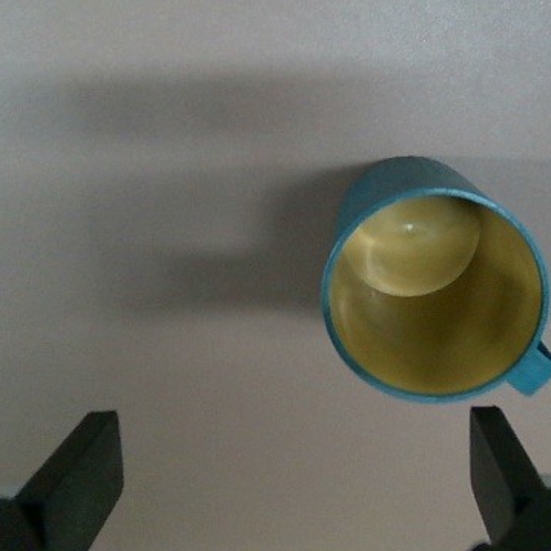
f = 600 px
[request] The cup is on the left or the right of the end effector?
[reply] right
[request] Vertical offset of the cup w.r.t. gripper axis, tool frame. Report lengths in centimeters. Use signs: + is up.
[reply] 0.4
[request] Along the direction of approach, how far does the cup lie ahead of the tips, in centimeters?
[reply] 14.6
